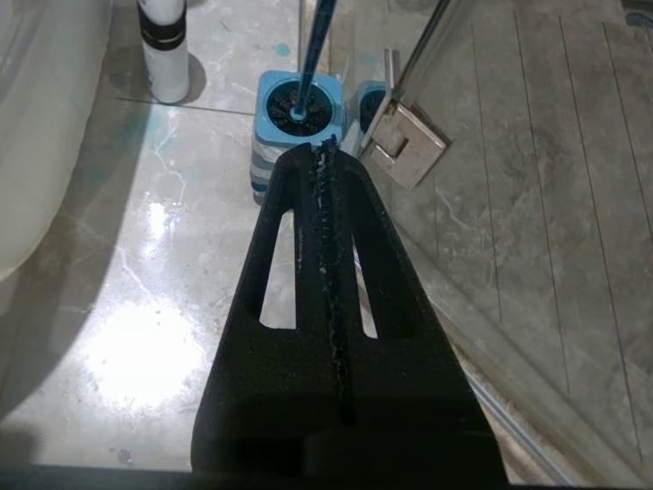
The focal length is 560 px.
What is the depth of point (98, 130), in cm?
81.3
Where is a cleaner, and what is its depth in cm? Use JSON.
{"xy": [163, 17], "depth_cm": 68.1}
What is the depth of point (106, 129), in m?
0.816
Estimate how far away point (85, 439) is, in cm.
65.1
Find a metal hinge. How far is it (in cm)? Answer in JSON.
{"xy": [407, 144], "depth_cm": 49.6}
